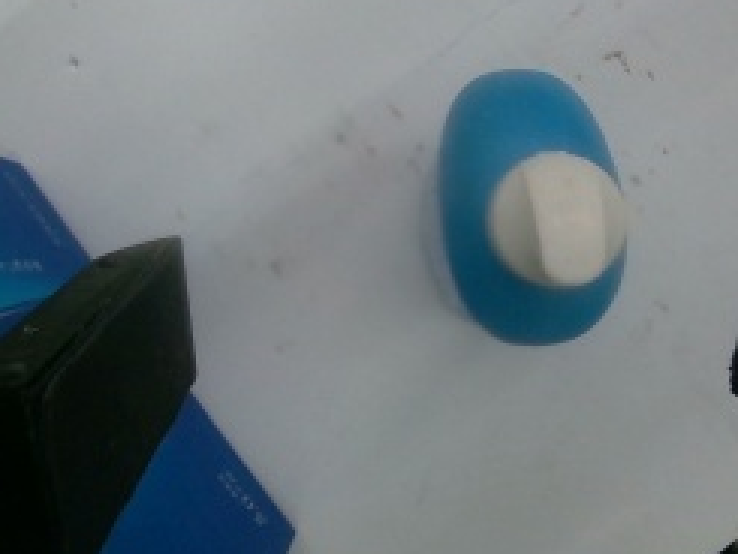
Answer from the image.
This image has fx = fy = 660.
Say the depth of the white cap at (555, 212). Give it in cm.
Approximately 14.9 cm.
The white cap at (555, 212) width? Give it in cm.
Just about 3.2 cm.
